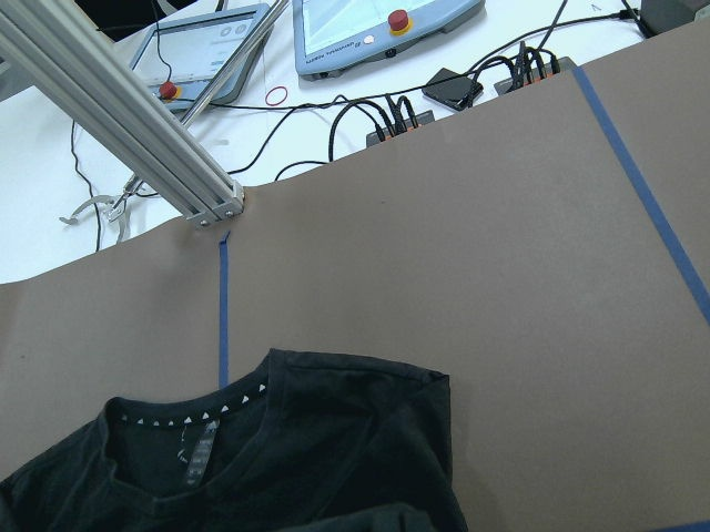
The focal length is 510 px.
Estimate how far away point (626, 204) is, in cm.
42.2
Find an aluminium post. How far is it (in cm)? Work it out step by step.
Position in the image: (133, 133)
Opposite edges: (93, 137), (140, 83)
Span in the image = sqrt((140 - 93)**2 + (137 - 83)**2) = 72 px
Physical span ~ 6.6 cm
Depth = focal length * physical span / span in the image = 510 * 6.6 / 72 = 46.8 cm
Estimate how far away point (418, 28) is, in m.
0.735
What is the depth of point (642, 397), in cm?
35.2
